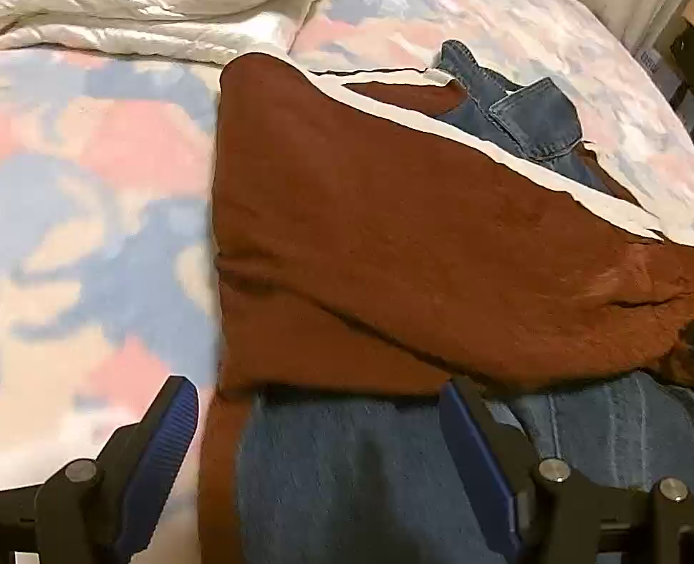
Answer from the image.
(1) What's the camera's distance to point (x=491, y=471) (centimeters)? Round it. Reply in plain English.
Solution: Close to 8 cm.
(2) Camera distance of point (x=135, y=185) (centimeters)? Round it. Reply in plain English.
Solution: The camera is 23 cm from point (x=135, y=185).
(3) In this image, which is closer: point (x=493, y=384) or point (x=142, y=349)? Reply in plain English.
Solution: Point (x=142, y=349), I think.
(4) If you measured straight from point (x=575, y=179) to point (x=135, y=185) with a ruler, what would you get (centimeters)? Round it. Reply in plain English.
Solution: I get 40 cm.
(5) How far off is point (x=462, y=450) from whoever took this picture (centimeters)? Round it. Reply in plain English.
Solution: Roughly 10 cm from the viewpoint.
